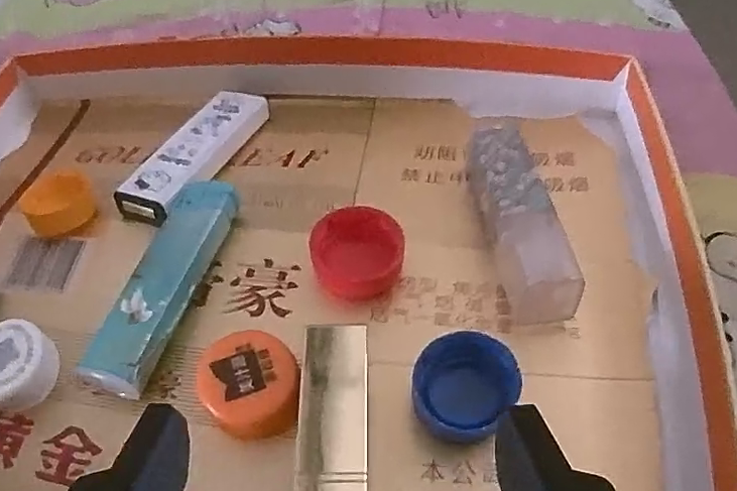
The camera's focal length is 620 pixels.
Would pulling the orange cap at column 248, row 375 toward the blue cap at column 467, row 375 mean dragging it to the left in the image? no
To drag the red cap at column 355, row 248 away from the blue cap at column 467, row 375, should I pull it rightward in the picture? no
